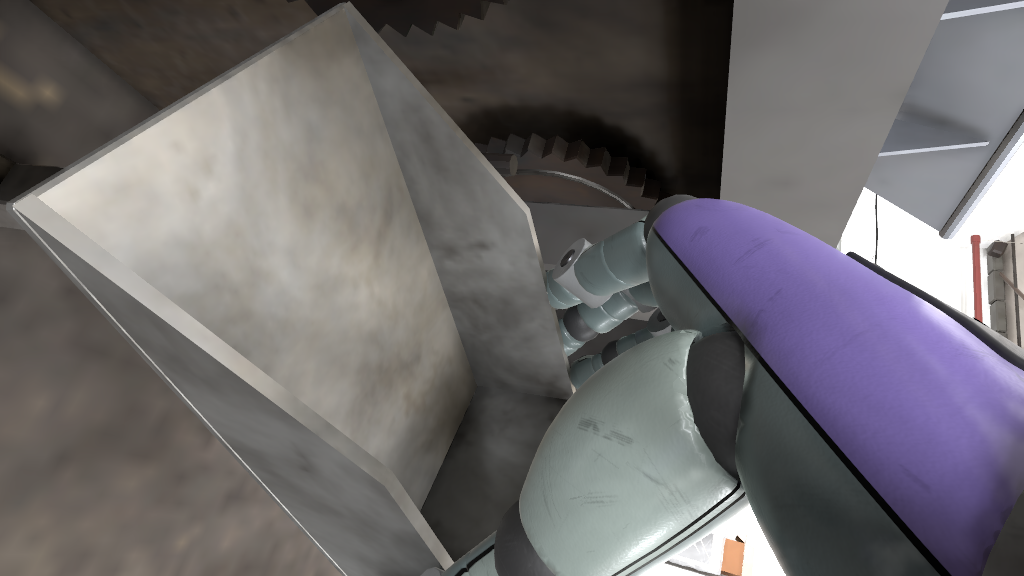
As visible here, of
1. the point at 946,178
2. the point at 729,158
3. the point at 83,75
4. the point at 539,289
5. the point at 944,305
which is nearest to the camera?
the point at 944,305

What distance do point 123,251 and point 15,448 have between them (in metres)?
0.89

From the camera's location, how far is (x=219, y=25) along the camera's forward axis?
0.63 m

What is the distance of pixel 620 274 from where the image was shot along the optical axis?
14.6cm

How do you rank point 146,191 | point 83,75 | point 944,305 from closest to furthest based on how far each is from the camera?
point 944,305 → point 146,191 → point 83,75

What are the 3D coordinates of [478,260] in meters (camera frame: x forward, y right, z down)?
(0.180, -0.011, -0.009)

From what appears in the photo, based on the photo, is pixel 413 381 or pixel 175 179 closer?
pixel 175 179

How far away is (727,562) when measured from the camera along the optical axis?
6.80 m

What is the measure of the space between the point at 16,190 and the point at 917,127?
0.95 metres

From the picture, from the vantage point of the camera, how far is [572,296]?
0.17 m

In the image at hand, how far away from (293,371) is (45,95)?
2.751ft

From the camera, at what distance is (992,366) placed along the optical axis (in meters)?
0.06

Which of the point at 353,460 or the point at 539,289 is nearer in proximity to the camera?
the point at 353,460

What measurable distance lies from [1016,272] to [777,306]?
11946 millimetres

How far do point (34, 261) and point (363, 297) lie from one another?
81.2 cm

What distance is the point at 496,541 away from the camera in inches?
4.08

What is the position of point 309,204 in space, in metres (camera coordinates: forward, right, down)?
(0.130, -0.047, -0.020)

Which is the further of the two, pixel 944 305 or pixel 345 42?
pixel 345 42

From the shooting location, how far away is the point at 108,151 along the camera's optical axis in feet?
0.29

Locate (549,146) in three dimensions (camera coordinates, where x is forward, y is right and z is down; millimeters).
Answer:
(594, 40, -151)

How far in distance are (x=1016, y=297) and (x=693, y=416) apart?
1174.7 cm

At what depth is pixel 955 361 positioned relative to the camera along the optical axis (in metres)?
0.06

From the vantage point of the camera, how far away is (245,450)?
0.11 metres
